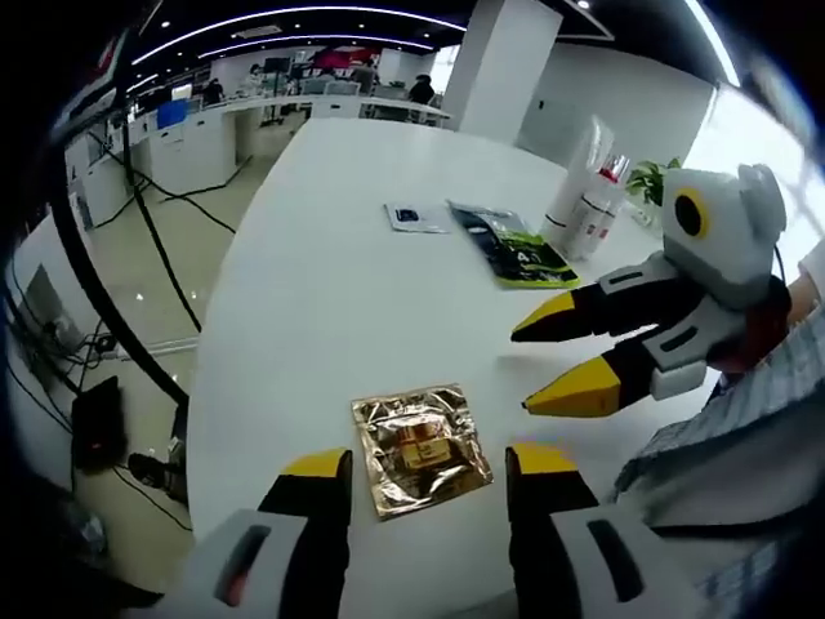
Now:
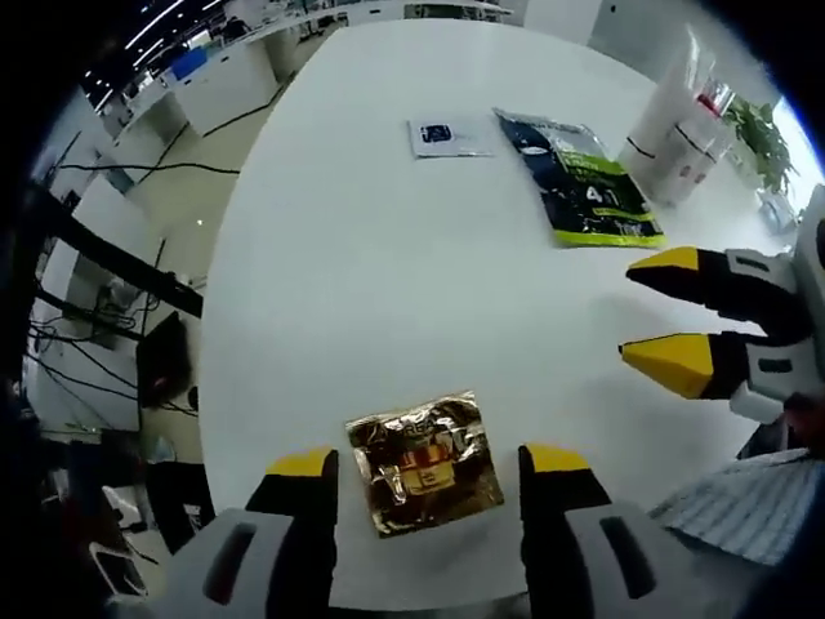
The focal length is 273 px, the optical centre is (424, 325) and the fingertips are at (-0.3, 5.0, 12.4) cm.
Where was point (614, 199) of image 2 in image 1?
[538, 259]
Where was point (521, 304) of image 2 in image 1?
[481, 326]
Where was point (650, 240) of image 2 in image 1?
[567, 283]
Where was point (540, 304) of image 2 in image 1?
[495, 327]
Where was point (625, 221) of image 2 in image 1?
[548, 272]
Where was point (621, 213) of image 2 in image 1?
[544, 267]
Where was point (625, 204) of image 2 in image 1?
[547, 261]
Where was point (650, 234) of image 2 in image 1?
[567, 279]
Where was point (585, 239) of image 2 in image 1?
[522, 284]
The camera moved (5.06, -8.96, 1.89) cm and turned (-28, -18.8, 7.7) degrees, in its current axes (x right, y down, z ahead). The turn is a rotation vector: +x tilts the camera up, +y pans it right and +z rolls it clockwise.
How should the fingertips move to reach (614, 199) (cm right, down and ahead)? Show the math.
Match in image 1: (538, 259)
Lens distortion: too large to triangulate
Depth by eye ~ 18.4 cm
Right of the camera ~ 17.3 cm
Down from the camera ~ -11.5 cm
From the fingertips = (right, down, depth) - fingertips = (17.3, -11.5, 18.4) - (-0.3, 5.0, 12.4) = (17.6, -16.5, 6.0) cm
Between the fingers? no
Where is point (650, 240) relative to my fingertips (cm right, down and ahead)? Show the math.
Match in image 1: (567, 283)
Lens distortion: too large to triangulate
Depth by eye ~ 17.6 cm
Right of the camera ~ 20.7 cm
Down from the camera ~ -7.8 cm
From the fingertips = (right, down, depth) - fingertips = (20.7, -7.8, 17.6) - (-0.3, 5.0, 12.4) = (21.0, -12.8, 5.2) cm
Between the fingers? no
